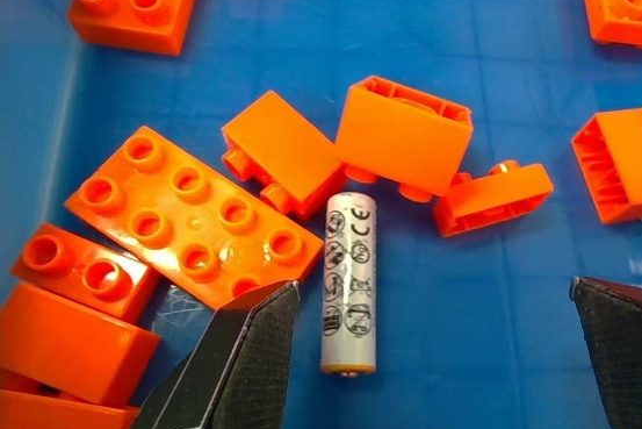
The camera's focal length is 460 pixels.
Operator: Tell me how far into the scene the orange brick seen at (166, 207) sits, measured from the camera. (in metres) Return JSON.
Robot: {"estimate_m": 0.119}
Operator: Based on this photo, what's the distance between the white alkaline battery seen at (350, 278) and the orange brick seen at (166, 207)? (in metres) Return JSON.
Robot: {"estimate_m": 0.051}
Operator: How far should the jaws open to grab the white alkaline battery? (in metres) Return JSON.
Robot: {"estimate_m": 0.014}
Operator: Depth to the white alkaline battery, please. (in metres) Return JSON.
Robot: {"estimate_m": 0.119}
